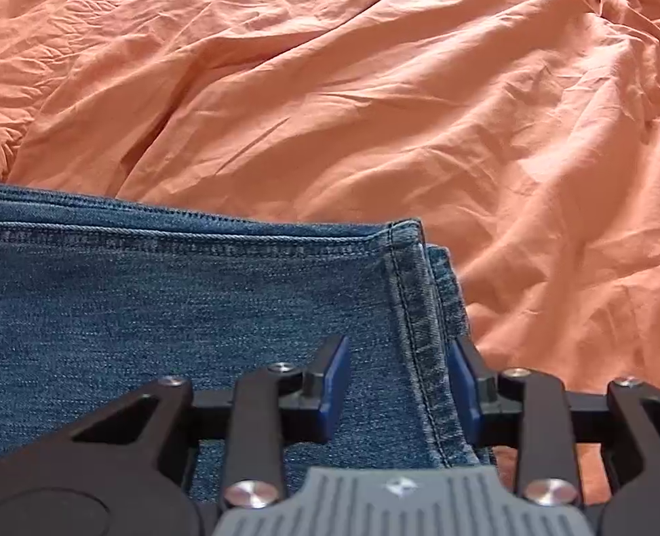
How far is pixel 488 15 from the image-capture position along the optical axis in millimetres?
389

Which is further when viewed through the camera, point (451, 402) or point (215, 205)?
point (215, 205)

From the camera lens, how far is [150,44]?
325 mm

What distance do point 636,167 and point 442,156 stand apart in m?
0.145

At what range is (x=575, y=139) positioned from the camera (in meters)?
0.295

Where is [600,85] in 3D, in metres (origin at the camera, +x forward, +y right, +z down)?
(0.329, 0.206, -0.139)

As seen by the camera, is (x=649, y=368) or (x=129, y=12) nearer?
(x=649, y=368)

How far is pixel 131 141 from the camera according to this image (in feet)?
0.893

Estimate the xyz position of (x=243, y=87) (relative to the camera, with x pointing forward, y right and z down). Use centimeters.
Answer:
(29.9, -5.7, -11.1)

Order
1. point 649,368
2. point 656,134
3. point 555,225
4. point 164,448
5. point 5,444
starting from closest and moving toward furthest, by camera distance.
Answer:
point 164,448, point 5,444, point 649,368, point 555,225, point 656,134

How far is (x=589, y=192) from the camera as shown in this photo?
271mm

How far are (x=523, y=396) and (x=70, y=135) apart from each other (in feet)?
0.948

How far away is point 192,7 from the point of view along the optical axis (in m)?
0.360

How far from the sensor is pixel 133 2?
36.3 cm

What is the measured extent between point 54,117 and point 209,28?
13.2 cm

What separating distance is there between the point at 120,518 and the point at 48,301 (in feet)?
0.630

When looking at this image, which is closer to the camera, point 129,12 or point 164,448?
point 164,448

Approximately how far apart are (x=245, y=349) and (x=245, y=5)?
0.923 feet

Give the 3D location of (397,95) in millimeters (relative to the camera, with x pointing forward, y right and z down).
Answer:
(308, 42, -110)

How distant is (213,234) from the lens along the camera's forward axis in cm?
24.0

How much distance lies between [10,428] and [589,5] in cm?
60.0

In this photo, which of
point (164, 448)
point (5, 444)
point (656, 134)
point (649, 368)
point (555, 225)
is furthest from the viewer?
point (656, 134)

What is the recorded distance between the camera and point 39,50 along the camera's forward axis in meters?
0.312
